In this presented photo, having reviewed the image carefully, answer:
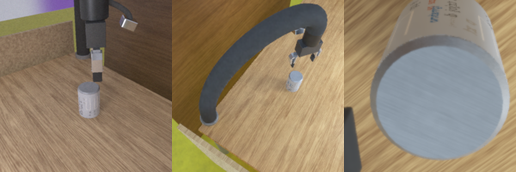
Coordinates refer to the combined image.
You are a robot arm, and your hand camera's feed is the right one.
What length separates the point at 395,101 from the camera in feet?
0.731

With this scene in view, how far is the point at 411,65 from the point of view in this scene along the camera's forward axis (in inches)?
8.41

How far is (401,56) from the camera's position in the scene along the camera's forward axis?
0.695 feet

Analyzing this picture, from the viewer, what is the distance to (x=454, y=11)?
252mm

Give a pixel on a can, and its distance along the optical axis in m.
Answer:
(440, 79), 0.216 m
